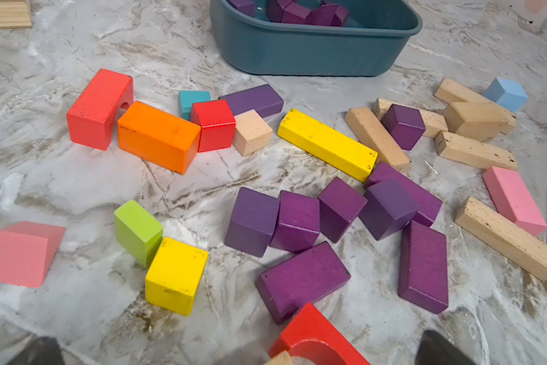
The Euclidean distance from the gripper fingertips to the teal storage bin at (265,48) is 31 cm.
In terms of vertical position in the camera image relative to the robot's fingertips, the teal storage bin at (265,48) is further up.
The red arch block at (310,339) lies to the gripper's right.
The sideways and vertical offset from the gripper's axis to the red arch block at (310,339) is 4 cm to the right and 8 cm down.
